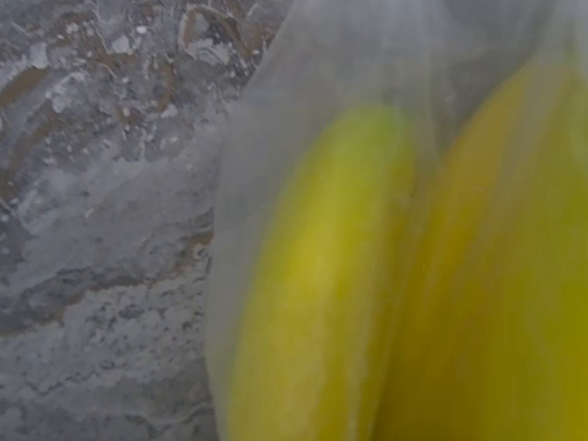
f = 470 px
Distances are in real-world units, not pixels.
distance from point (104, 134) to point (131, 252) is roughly 2.9 cm
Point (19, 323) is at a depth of 11.2 cm.
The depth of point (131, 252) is 12.0 cm.
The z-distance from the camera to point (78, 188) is 11.9 cm.
